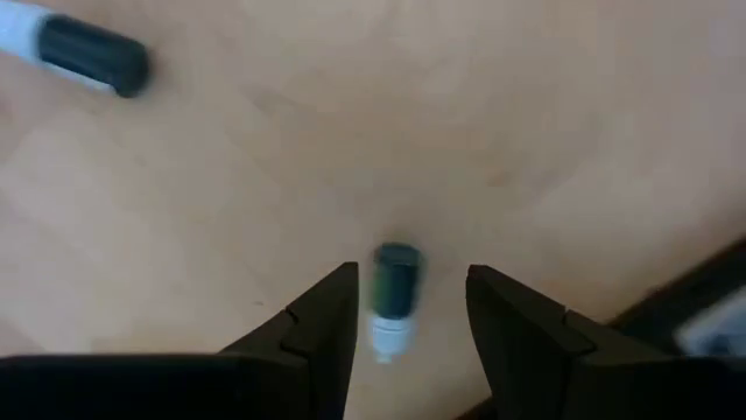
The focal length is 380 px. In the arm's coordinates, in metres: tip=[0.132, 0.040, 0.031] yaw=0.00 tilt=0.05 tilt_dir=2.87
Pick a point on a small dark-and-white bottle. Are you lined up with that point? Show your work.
Small dark-and-white bottle: pixel (394, 296)
Where the gripper would land: (407, 220)
Offset right in the image ≈ -0.005 m
Offset up in the image ≈ -0.028 m
Image right, in the arm's axes = (cos(yaw), sin(yaw)) = (cos(0.00), sin(0.00)) = (1.000, 0.000)
Image up, in the arm's axes = (-sin(yaw), cos(yaw)) = (0.000, 1.000)
Move = offset right × image right + offset up × image up = -0.005 × (1.000, 0.000) + (-0.028) × (0.000, 1.000) = (-0.005, -0.028) m
Goal = tip + move = (0.132, 0.040) + (-0.005, -0.028) = (0.127, 0.012) m
Distance to move = √((-0.005)² + (-0.028)²) = 0.028 m
Lined up (within 0.02 m)? 0.028 ≥ 0.02, so no
